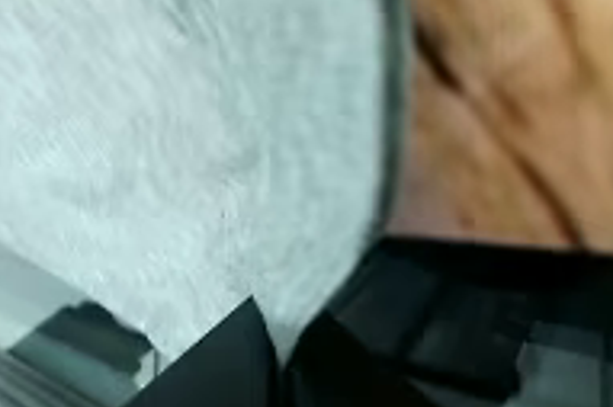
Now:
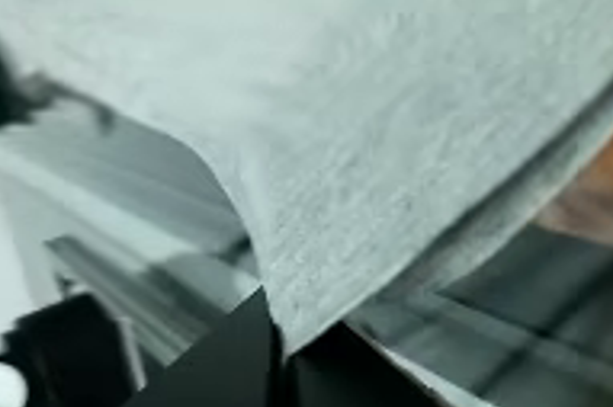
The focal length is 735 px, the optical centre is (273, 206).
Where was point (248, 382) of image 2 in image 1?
on the gripper
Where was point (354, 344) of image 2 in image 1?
on the gripper
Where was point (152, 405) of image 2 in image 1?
on the gripper
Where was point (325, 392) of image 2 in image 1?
on the gripper
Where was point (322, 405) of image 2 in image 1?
on the gripper
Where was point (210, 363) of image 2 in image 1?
on the gripper
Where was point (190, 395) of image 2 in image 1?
on the gripper
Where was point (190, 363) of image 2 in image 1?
on the gripper
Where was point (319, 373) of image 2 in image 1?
on the gripper
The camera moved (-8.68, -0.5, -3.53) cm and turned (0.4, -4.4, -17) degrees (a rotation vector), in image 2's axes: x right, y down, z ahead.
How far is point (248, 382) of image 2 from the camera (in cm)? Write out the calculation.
Match in image 1: it moves with the camera, so can't triangulate
Estimated depth: about 13.7 cm
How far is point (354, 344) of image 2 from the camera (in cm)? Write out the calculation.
Match in image 1: it moves with the camera, so can't triangulate
Estimated depth: about 15.7 cm
